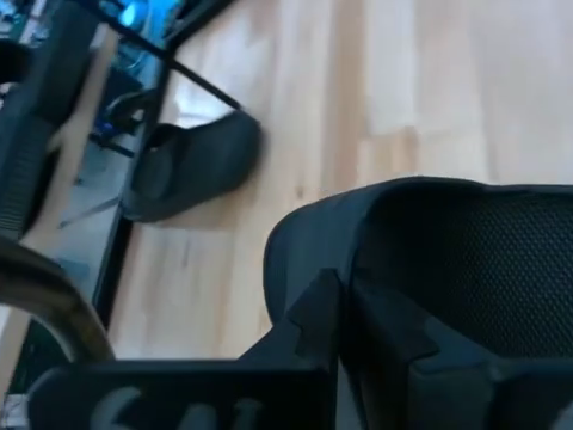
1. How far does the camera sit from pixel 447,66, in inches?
It's about 10.0 in away.
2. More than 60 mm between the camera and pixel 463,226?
Yes
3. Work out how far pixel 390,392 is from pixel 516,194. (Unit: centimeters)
My estimate is 8.5 cm.
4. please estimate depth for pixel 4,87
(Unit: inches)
I'd estimate 13.1 in.
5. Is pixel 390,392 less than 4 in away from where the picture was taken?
Yes
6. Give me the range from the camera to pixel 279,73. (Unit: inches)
15.7 in or so.
